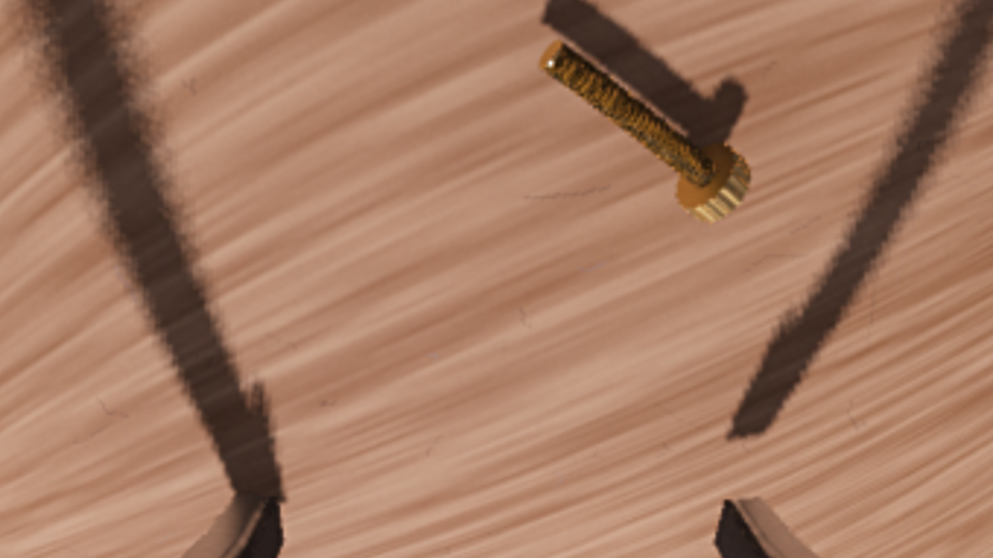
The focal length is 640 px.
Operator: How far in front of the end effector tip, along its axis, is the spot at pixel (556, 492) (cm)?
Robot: 1.0 centimeters.
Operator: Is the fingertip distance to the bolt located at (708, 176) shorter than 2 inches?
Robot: No.
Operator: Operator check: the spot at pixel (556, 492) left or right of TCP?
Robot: Right.
